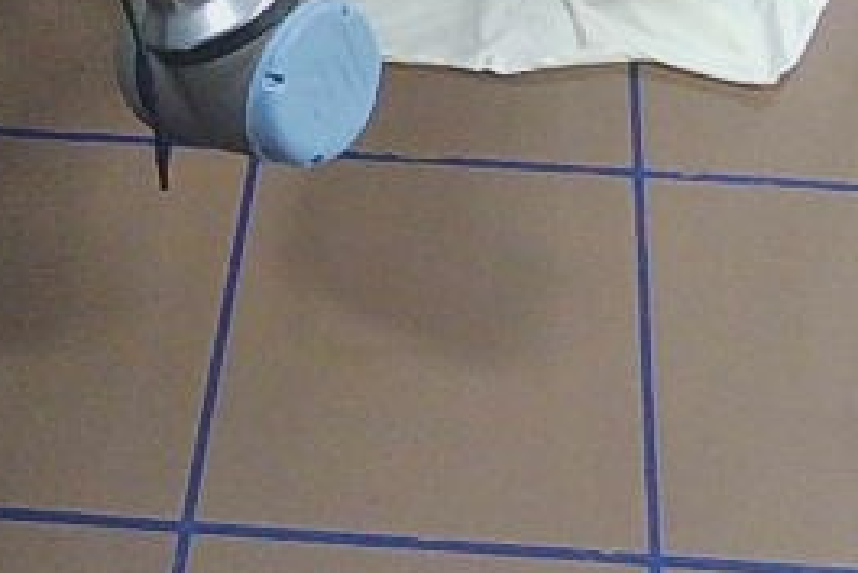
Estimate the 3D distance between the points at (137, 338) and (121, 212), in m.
0.149
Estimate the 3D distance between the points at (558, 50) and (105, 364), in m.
0.586
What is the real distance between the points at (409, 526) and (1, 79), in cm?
66.9
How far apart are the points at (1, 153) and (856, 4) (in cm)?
96.6
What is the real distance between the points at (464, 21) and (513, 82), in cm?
10.2
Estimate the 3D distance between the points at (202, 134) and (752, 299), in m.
0.586
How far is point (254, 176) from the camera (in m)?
1.235
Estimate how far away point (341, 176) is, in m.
1.233
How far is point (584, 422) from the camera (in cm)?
108.0
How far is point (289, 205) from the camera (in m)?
1.216
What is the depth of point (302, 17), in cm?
76.9
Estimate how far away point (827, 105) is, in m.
1.293
